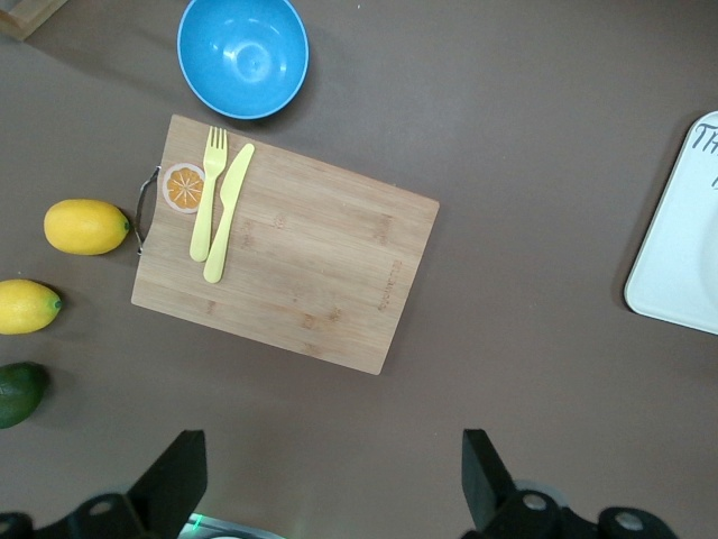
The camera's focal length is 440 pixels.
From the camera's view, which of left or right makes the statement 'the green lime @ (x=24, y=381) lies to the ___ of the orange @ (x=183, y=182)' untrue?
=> right
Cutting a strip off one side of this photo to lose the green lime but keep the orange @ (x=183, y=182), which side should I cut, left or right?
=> left
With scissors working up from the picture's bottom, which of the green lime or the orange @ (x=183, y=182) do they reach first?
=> the green lime
